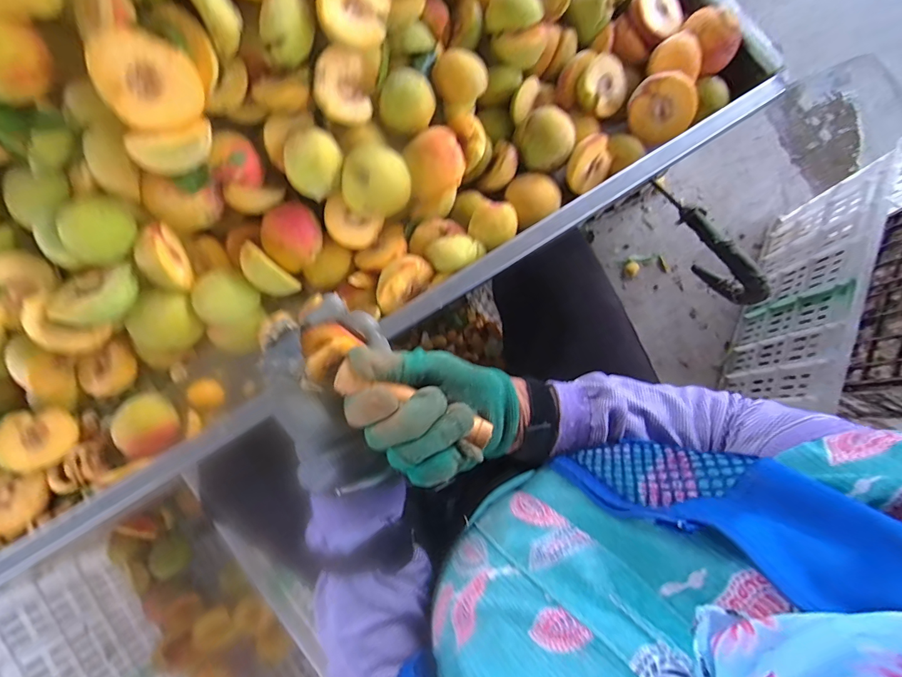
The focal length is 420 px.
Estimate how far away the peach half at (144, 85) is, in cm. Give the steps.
Endpoints: (90, 78), (201, 79)
Real span ≈ 9.1 cm
Span in pixels = √((201 − 90)² + (79 − 78)²) = 111 px
Distance = focal length × real span ÷ span in pixels = 420 × 9.1 ÷ 111 = 34.4 cm
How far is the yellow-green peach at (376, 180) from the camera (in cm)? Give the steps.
Endpoints: (376, 142), (376, 217)
Real span ≈ 7.7 cm
Span in pixels = 217 − 142 = 75 px
Distance = focal length × real span ÷ span in pixels = 420 × 7.7 ÷ 75 = 43.1 cm
